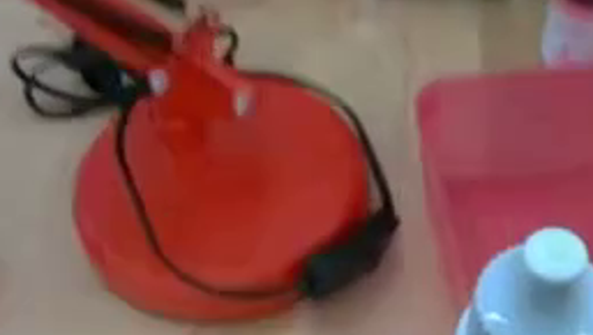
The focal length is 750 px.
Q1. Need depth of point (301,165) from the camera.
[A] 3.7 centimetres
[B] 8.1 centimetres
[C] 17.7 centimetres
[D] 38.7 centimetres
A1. [D] 38.7 centimetres

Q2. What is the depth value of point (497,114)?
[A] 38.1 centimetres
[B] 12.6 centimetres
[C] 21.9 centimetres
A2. [A] 38.1 centimetres

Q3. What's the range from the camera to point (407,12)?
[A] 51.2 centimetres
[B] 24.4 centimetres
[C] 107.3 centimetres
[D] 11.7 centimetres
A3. [A] 51.2 centimetres

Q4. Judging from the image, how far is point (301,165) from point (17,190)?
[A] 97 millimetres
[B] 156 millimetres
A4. [B] 156 millimetres

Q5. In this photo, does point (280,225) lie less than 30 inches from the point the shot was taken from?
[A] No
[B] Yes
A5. [B] Yes

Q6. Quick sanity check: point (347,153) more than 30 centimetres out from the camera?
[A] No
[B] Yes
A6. [B] Yes

